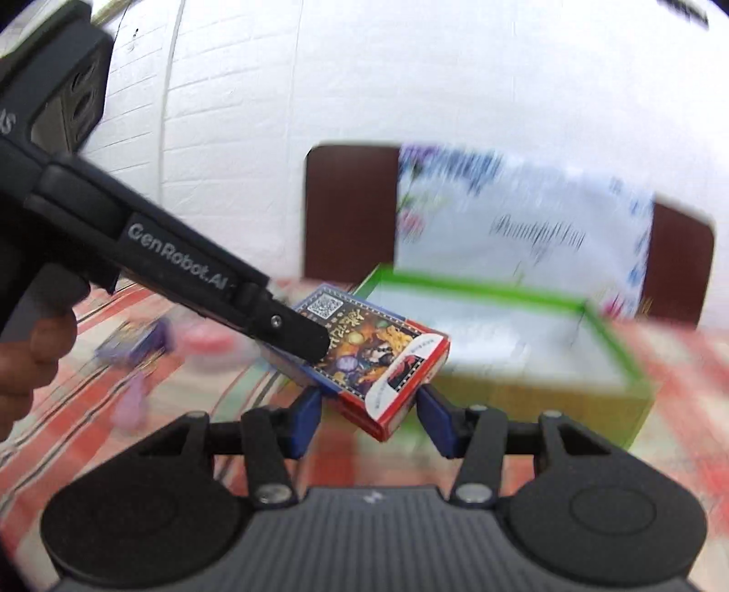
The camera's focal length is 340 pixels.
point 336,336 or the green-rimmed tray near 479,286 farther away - the green-rimmed tray near 479,286
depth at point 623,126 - 0.43 metres
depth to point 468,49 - 0.45 metres
